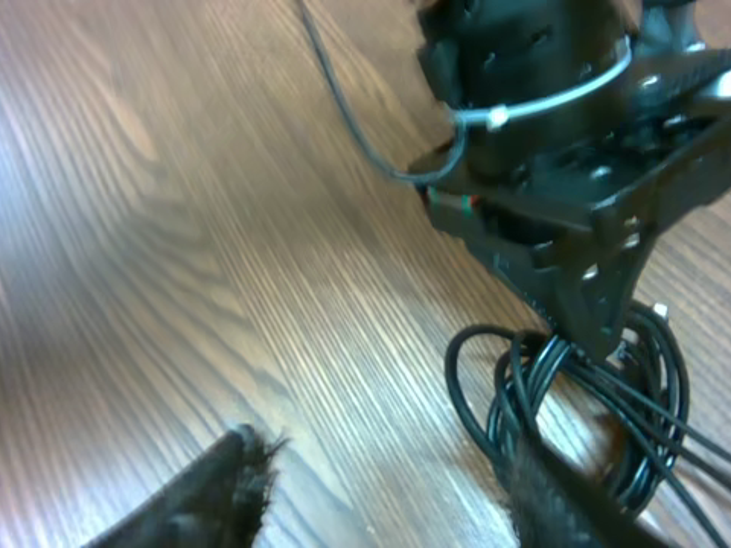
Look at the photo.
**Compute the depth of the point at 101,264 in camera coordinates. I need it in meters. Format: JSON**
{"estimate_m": 0.325}

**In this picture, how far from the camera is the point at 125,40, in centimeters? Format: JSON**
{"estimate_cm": 40.0}

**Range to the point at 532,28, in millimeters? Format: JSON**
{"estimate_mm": 127}

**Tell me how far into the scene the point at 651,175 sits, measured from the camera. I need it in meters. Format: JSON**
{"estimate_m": 0.122}

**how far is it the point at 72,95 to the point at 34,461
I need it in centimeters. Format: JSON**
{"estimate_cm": 26.2}

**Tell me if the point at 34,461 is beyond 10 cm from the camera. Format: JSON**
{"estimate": true}

